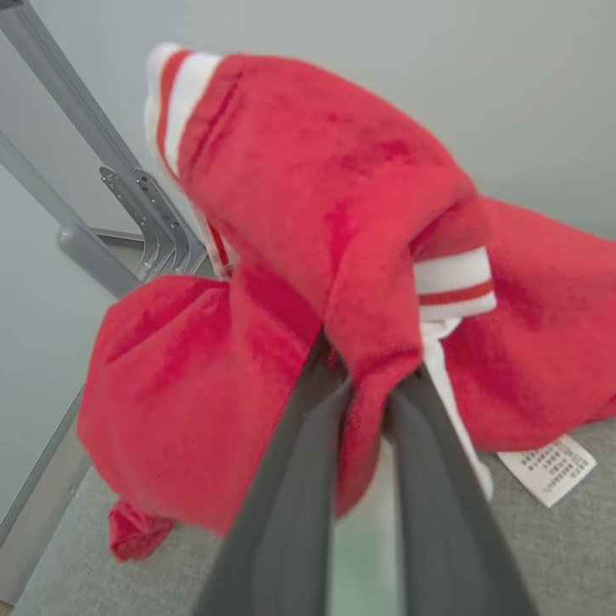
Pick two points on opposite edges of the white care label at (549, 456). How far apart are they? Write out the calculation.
Real size: about 2.6 cm
Opposite edges: (521, 485), (569, 437)
Size in pixels = sqrt((569 - 521)^2 + (485 - 437)^2) = 68 px
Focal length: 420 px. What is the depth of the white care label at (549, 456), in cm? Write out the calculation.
Distance = focal length * real size / size in pixels = 420 * 2.6 / 68 = 16.1 cm
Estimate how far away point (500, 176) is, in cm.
47.6
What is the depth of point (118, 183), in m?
0.659
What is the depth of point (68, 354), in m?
0.581
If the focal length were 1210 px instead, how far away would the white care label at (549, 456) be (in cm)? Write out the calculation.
Distance = focal length * real size / size in pixels = 1210 * 2.6 / 68 = 46.3 cm
